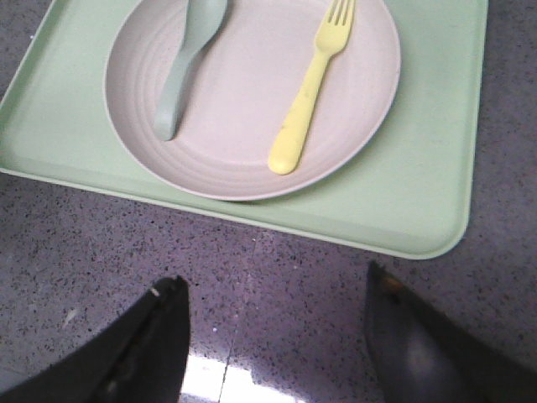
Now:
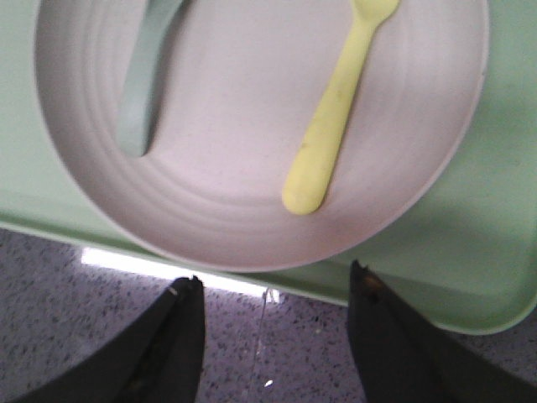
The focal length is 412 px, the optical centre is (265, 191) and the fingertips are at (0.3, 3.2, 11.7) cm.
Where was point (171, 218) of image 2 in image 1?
[188, 178]
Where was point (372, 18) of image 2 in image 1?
[327, 51]
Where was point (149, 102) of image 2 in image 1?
[177, 106]
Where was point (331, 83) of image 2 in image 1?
[300, 89]
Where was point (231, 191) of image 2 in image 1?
[231, 162]
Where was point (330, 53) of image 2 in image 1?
[300, 74]
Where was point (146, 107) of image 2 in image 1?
[175, 109]
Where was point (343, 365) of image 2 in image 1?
[315, 295]
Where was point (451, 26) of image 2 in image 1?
[380, 53]
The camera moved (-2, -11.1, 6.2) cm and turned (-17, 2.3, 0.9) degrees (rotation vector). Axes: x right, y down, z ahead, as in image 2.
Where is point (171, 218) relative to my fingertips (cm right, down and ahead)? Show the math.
In image 1: (188, 178)
Lens distortion: small
With the camera's turn undone = (188, 178) rotated by (17, -2.3, -0.9) degrees = (165, 51)
Shift in y = 51 - 218 = -167 px
Pixels from centre = 51 - 191 = -140 px
Depth = (focal length · move down - pixels from centre · move ahead) / shift = (412 · (-11.1) - (-140) · 6.2) / (-167) = (-4573.2 - (-868)) / (-167) = -3705.2 / (-167) = 22.2 cm
Right of the camera = (x - centre x) · depth / focal length = (171 - 265) · 22.2 / 412 = -5.1 cm
Down from the camera = (y - centre y) · depth / focal length = (218 - 191) · 22.2 / 412 = 1.5 cm
From the fingertips = (right, down, depth) - fingertips = (-5.1, 1.5, 22.2) - (0.3, 3.2, 11.7) = (-5.4, -1.7, 10.5) cm
Between the fingers? no
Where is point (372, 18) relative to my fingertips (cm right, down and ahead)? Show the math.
In image 1: (327, 51)
Lens distortion: small
With the camera's turn undone = (327, 51) rotated by (17, -2.3, -0.9) degrees = (315, -105)
Shift in y = -105 - 18 = -123 px
Pixels from centre = -105 - 191 = -296 px
Depth = (focal length · move down - pixels from centre · move ahead) / shift = (412 · (-11.1) - (-296) · 6.2) / (-123) = (-4573.2 - (-1835.2)) / (-123) = -2738 / (-123) = 22.3 cm
Right of the camera = (x - centre x) · depth / focal length = (372 - 265) · 22.3 / 412 = 5.8 cm
Down from the camera = (y - centre y) · depth / focal length = (18 - 191) · 22.3 / 412 = -9.4 cm
From the fingertips = (right, down, depth) - fingertips = (5.8, -9.4, 22.3) - (0.3, 3.2, 11.7) = (5.5, -12.6, 10.6) cm
Between the fingers? no
